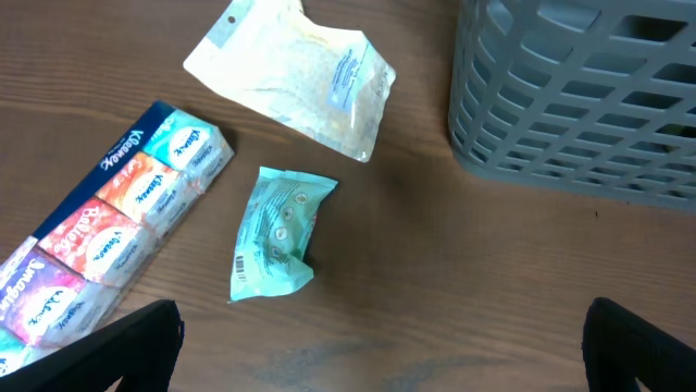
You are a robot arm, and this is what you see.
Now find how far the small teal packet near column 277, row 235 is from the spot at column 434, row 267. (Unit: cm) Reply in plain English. A string stretched from the spot at column 434, row 267 to the small teal packet near column 277, row 235 would measure 14.5 cm.
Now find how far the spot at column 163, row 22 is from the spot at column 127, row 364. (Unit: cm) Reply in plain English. A string stretched from the spot at column 127, row 364 to the spot at column 163, row 22 would measure 49.4 cm.
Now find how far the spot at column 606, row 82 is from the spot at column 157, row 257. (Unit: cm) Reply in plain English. A string stretched from the spot at column 157, row 257 to the spot at column 606, row 82 would measure 37.1 cm.
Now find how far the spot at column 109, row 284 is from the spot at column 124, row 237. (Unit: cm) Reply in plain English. A string stretched from the spot at column 124, row 237 to the spot at column 109, row 284 would measure 4.1 cm.
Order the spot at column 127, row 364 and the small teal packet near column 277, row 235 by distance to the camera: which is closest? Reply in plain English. Of the spot at column 127, row 364 and the small teal packet near column 277, row 235, nearest the camera position is the spot at column 127, row 364.
